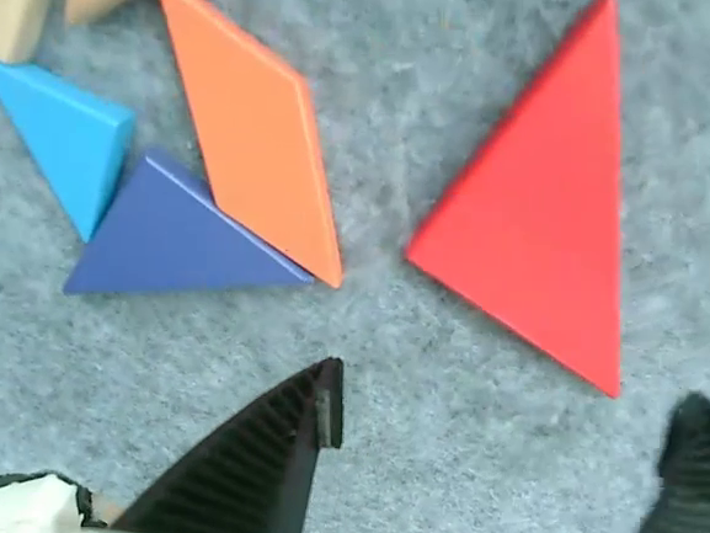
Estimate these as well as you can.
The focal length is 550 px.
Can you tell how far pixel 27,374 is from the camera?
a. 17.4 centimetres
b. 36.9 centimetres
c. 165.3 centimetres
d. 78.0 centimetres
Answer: a. 17.4 centimetres
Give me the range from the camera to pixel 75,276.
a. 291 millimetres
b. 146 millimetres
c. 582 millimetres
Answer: b. 146 millimetres
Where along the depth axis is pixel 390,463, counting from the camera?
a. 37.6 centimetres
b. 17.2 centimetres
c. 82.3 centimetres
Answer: b. 17.2 centimetres
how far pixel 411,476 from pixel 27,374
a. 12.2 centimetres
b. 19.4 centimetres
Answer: a. 12.2 centimetres
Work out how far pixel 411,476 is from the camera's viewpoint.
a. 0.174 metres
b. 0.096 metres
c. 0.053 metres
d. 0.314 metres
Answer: a. 0.174 metres
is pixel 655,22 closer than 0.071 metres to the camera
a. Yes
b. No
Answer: b. No
